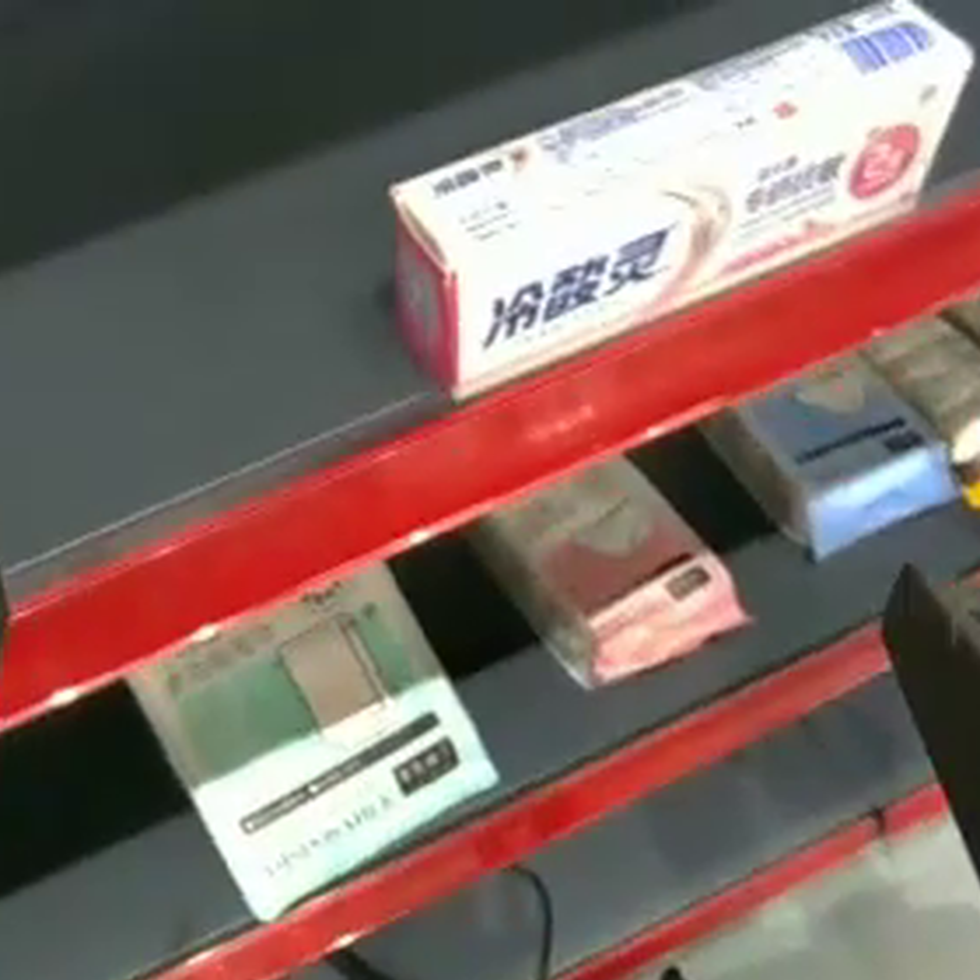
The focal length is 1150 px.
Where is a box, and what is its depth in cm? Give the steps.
Location: (712, 176)
Opposite edges: (399, 303), (964, 77)
Apparent size = sqrt((964 - 399)**2 + (303 - 77)**2) = 609 px
True size ~ 19.2 cm
Depth = focal length * true size / apparent size = 1150 * 19.2 / 609 = 36.3 cm
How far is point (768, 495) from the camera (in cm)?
84.8
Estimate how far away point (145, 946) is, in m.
0.68
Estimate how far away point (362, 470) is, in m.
0.37
